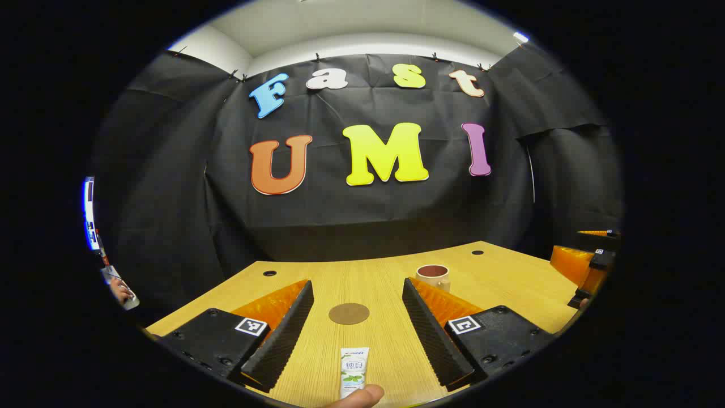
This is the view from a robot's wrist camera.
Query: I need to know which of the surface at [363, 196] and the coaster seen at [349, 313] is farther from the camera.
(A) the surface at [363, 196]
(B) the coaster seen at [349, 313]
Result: (A)
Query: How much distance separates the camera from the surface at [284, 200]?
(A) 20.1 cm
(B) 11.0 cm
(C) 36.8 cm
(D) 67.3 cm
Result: (D)
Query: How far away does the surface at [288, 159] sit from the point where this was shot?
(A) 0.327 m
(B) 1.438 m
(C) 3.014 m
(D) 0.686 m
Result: (D)
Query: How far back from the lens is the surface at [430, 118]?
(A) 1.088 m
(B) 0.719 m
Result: (B)
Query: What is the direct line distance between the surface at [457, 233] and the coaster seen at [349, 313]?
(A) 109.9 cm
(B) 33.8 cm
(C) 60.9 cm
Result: (C)
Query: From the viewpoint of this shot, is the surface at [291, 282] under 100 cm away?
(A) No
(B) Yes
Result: (B)
